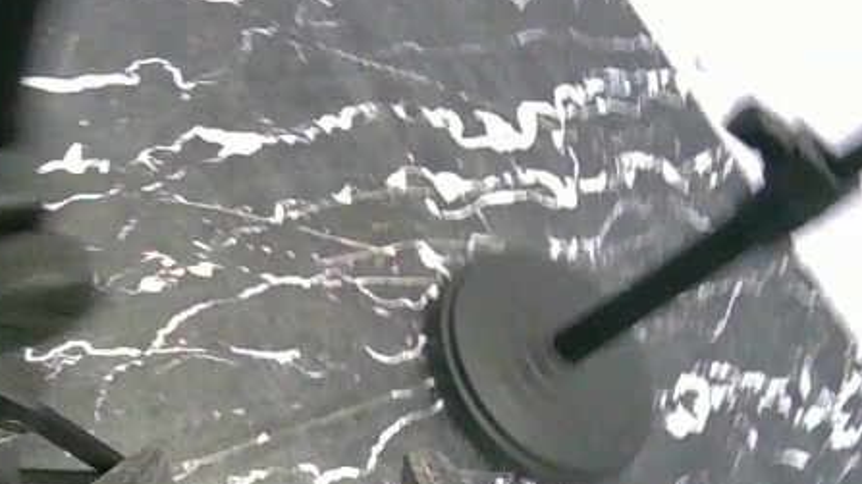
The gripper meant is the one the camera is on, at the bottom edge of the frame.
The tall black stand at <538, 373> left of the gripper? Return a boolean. false
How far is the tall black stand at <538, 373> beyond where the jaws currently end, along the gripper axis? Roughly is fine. 5 inches forward.
